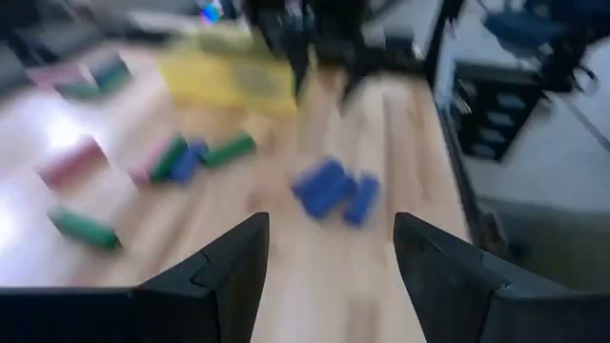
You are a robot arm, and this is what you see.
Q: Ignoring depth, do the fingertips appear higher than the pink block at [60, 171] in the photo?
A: No.
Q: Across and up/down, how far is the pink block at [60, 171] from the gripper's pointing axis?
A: 315 mm left, 69 mm down.
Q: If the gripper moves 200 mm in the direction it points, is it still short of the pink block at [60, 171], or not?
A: Yes.
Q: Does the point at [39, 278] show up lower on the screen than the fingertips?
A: Yes.
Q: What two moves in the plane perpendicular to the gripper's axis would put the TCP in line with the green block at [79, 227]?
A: 239 mm left, 100 mm down.
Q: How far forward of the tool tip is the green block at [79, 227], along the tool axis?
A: 173 mm.
